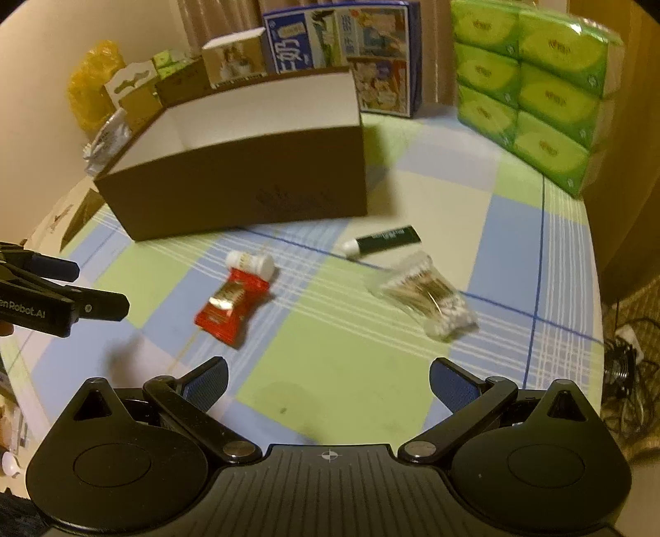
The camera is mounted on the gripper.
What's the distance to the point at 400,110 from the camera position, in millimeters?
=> Estimated at 481 mm.
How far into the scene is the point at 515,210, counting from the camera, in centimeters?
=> I'd estimate 32.9 cm.
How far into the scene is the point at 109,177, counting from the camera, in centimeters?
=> About 28.7 cm from the camera.
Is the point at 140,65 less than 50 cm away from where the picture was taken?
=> Nope
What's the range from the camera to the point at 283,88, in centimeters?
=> About 42.6 cm from the camera.
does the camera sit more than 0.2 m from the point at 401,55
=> Yep
